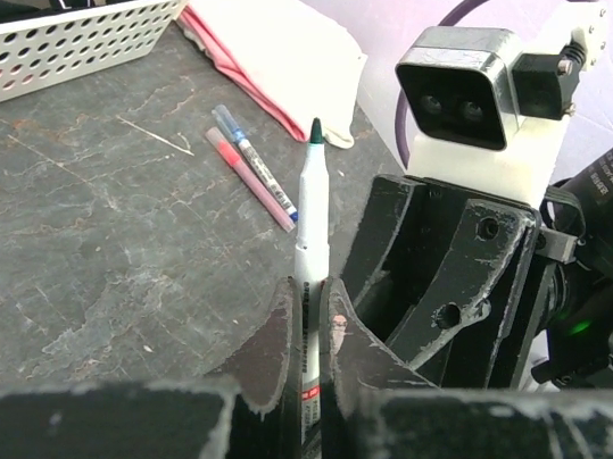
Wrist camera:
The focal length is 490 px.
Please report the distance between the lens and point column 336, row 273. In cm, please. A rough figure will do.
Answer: 47 centimeters
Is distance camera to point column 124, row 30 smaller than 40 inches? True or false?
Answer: true
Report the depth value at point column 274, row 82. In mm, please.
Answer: 538 millimeters
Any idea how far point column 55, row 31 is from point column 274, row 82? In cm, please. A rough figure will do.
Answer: 26 centimeters
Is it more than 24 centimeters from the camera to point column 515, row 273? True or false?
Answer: false
